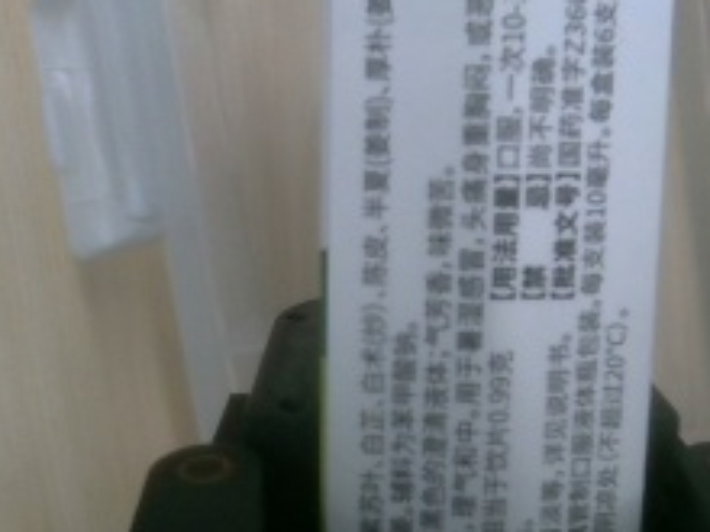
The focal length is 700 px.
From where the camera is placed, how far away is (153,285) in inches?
9.57

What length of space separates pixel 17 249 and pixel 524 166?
220 millimetres

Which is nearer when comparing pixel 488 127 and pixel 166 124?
pixel 488 127

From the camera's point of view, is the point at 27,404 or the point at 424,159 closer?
the point at 424,159

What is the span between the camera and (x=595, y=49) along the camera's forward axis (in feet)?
0.201

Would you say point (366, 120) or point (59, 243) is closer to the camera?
point (366, 120)

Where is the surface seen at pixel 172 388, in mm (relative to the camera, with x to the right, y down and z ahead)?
(-64, 43, 245)

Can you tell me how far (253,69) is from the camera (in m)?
0.243

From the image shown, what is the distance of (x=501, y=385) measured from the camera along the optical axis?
6.4 cm

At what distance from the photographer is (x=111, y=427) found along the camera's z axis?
0.244 m

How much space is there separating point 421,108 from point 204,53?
0.198 meters

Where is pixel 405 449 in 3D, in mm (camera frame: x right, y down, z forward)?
(5, 17, 64)

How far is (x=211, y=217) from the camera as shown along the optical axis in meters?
0.244

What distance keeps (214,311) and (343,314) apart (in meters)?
0.188

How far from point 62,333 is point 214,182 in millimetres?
74

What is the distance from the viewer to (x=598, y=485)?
6.6cm

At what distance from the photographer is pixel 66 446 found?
0.798 feet

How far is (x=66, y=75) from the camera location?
0.601 ft

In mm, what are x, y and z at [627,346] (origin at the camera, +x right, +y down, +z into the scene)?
(26, 8, 65)

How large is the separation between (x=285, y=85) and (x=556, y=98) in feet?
0.633

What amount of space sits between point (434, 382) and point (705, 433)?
0.786 feet
